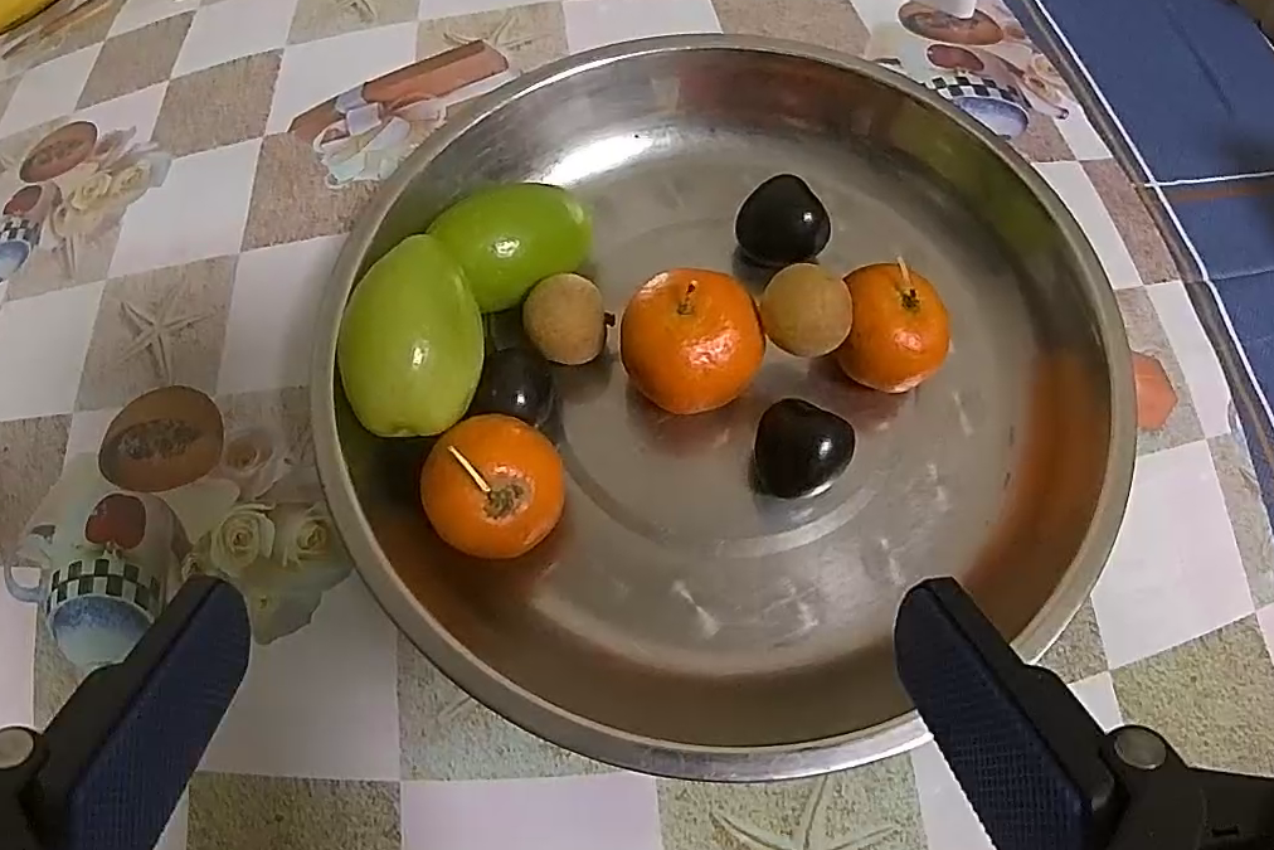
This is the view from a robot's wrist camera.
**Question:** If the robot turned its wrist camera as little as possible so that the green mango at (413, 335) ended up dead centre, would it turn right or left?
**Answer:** left

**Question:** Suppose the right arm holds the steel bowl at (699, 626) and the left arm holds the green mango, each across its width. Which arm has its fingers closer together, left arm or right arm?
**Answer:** left arm

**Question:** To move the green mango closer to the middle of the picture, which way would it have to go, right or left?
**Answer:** right

